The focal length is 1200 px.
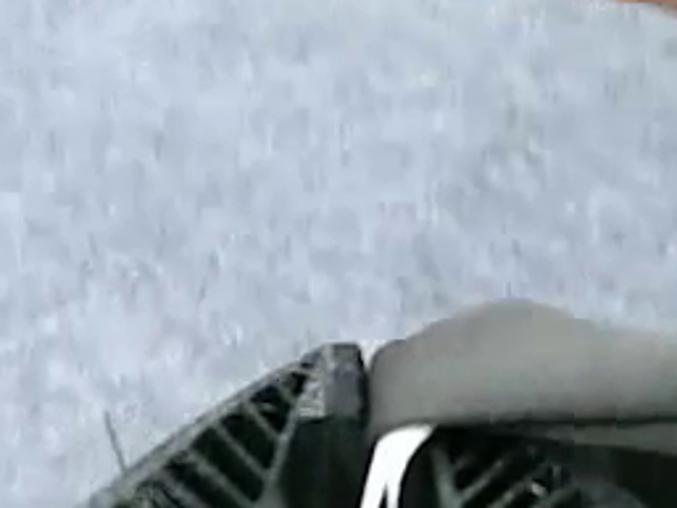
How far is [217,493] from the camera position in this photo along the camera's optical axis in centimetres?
10.4

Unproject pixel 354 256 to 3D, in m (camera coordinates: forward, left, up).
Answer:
(0.411, -0.005, -0.001)

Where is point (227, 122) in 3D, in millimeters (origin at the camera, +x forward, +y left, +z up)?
(461, 42, 51)

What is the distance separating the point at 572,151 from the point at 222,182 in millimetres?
129

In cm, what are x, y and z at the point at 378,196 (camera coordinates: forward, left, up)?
(42.8, -1.4, 2.1)

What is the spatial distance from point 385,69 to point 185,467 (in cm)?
37.6

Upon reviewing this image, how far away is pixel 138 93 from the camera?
0.48 metres

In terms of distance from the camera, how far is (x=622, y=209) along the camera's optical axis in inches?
16.18

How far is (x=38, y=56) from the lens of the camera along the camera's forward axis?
0.50 meters

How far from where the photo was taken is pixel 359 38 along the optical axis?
485 millimetres

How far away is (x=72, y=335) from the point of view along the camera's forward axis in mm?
404

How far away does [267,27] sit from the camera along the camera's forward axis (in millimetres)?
495

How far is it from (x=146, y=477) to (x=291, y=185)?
0.34 metres

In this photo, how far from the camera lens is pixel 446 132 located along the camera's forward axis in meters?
0.44

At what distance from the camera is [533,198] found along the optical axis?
16.51 inches

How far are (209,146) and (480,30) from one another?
0.394ft

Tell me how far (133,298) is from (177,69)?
0.12 m
